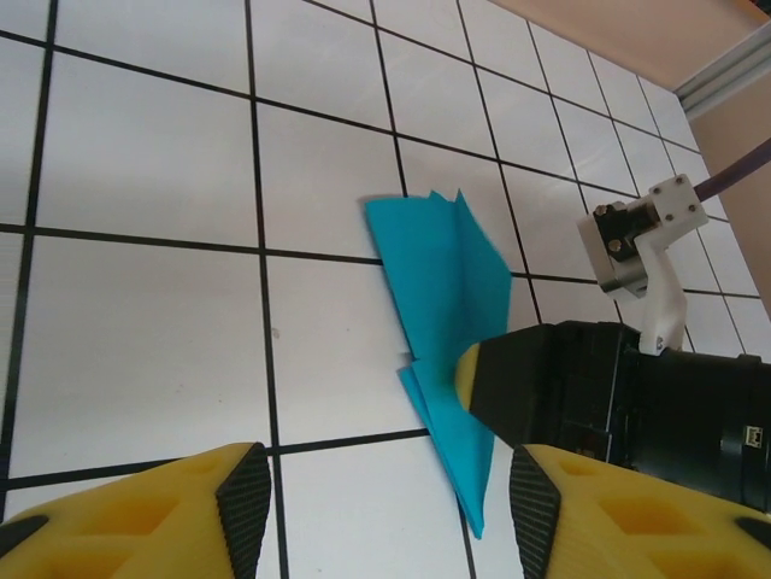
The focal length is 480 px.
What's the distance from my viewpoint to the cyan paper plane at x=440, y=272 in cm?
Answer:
30.5
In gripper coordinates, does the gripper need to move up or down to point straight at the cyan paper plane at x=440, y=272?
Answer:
down
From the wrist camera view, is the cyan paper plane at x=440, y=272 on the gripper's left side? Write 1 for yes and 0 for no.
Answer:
0
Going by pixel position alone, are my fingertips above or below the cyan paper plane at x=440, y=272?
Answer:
below
